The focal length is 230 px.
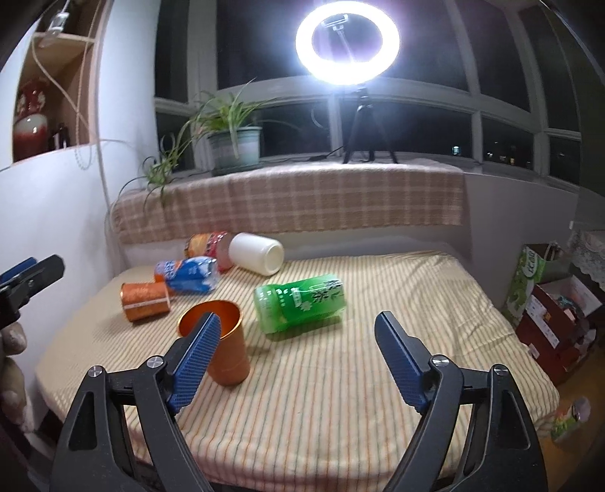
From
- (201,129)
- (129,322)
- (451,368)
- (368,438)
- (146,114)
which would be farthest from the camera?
(146,114)

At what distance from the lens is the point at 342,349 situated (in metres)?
0.267

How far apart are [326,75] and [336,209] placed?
1.112 feet

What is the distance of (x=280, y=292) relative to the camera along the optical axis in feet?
0.948

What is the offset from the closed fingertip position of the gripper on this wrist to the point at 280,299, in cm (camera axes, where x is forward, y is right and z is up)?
(15.4, -2.3, -2.3)

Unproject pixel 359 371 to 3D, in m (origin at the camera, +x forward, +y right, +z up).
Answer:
(0.231, 0.069, -0.136)

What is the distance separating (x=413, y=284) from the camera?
356mm

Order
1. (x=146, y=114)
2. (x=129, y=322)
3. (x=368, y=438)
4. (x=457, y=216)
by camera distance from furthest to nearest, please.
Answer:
(x=146, y=114), (x=457, y=216), (x=129, y=322), (x=368, y=438)

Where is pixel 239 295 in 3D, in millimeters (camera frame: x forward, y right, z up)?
(400, -104, -78)

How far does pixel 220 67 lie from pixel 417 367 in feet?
4.758

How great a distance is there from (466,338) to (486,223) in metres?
0.382

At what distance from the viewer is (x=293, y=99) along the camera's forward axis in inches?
39.38

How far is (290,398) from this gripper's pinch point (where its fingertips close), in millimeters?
143

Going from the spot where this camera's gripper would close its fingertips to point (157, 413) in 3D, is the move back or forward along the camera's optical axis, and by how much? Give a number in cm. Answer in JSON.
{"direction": "back", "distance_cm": 8.4}

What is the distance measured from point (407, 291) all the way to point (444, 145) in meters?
1.169

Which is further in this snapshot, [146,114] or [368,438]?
[146,114]

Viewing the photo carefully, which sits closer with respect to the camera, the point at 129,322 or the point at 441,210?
the point at 129,322

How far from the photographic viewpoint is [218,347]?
0.646ft

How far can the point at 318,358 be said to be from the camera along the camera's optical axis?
25.8cm

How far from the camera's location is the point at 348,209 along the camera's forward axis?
1.528ft

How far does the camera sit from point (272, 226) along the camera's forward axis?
494mm

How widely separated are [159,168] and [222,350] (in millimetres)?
453

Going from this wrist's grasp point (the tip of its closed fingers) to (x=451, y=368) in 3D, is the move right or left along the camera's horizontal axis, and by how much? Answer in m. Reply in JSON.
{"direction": "right", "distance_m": 0.053}

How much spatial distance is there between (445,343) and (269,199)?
40.8cm

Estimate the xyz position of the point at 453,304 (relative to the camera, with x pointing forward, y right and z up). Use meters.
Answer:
(0.300, 0.244, -0.083)

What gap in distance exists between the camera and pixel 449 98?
89.0 cm

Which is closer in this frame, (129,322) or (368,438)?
(368,438)
